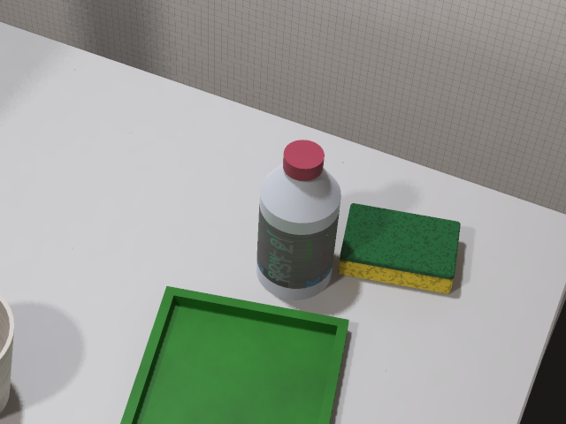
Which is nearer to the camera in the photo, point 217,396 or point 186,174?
point 217,396

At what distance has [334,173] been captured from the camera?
3.259 ft

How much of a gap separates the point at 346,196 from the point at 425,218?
0.266 ft

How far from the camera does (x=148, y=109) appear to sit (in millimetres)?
1036

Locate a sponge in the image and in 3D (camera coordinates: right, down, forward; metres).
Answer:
(400, 248), at (0.095, 0.030, 0.906)

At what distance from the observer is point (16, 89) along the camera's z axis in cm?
104.6

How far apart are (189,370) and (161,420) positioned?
0.048 meters

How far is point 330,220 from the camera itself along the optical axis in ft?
2.754

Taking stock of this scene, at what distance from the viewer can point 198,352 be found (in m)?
0.856

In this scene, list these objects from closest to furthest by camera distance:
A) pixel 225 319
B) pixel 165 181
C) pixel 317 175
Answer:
pixel 317 175, pixel 225 319, pixel 165 181

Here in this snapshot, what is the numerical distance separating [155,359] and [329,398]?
136mm

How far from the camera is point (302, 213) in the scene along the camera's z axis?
0.825 meters

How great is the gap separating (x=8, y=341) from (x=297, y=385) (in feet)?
0.713

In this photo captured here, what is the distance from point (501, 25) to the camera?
1.061 meters

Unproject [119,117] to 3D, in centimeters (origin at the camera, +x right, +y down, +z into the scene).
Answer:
(-15.0, -8.8, 102.8)

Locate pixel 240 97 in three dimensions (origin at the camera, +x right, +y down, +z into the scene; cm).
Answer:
(-4.9, -13.1, 127.8)

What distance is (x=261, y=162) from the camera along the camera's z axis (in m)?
0.998

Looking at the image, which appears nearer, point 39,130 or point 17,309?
point 17,309
